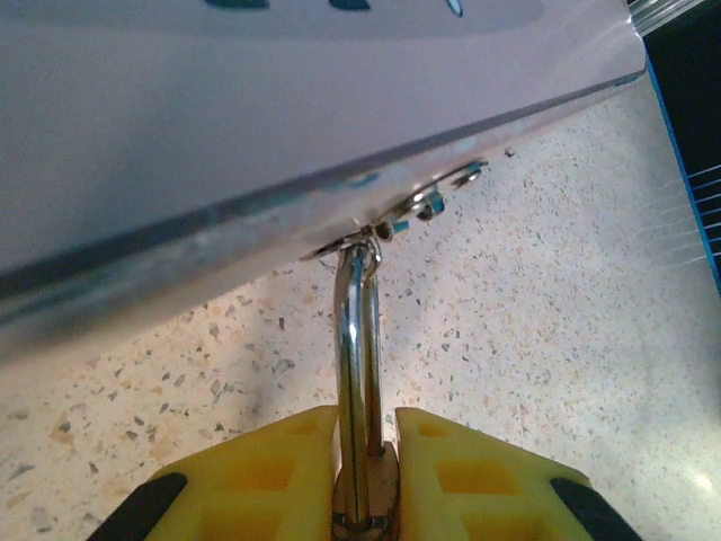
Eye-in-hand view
- Who's farther from the camera here, the spot at pixel (718, 273) or the spot at pixel (254, 326)?
= spot at pixel (718, 273)
- The spot at pixel (316, 266) and the spot at pixel (711, 120): how much farther off is the second one (cm)? A rough figure will do. Leave out the unit.
= 44
- Which one is more in the foreground, the spot at pixel (615, 491) or the spot at pixel (183, 399)?
= spot at pixel (183, 399)
- What is the Euclidean distance between the spot at pixel (254, 326) and the spot at pixel (615, 491) (cm)? A rough figure will do. Leave out the unit.
= 22
- From this vantage point, how far off is the spot at pixel (702, 484) (cm)? A rough figure will do. Leave out the unit.
= 30
- distance from the spot at pixel (718, 273) to the spot at pixel (316, 266) (cm)? A rough figure will do. Leave out the unit.
= 61
